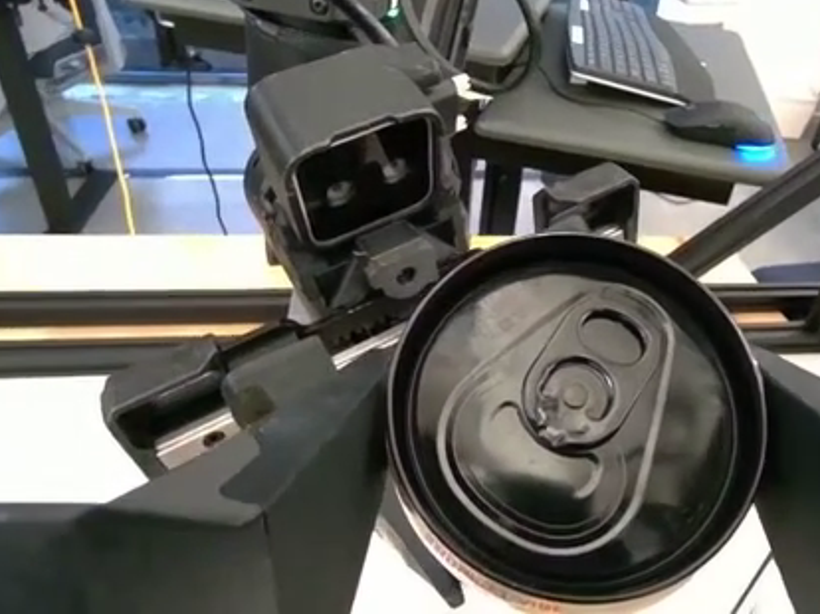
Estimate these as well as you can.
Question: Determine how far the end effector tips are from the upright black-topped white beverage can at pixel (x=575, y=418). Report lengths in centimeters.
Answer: approximately 1.8 centimeters

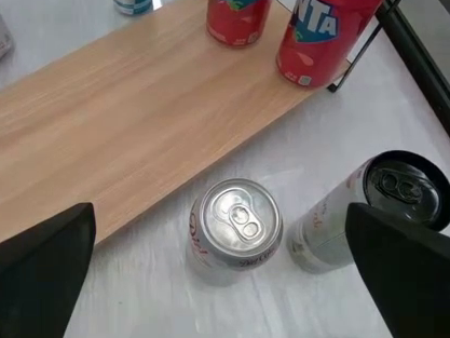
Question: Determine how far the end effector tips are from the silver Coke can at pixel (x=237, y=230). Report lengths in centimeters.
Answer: approximately 12.2 centimeters

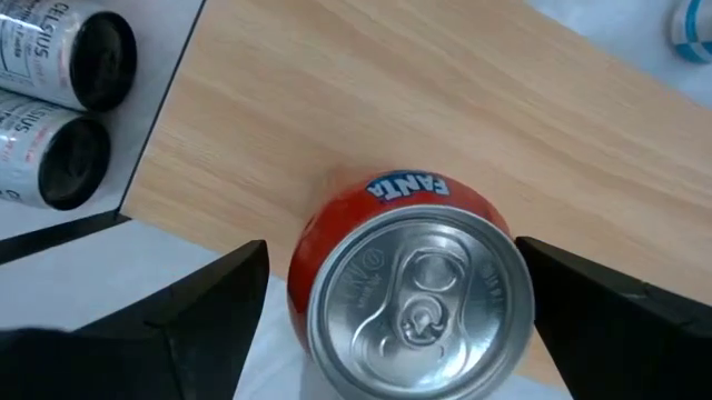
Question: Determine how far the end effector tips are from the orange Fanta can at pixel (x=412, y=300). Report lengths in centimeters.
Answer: approximately 2.3 centimeters

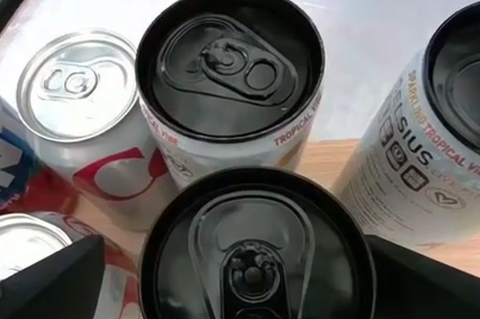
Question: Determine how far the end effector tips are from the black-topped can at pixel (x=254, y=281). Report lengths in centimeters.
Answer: approximately 2.3 centimeters

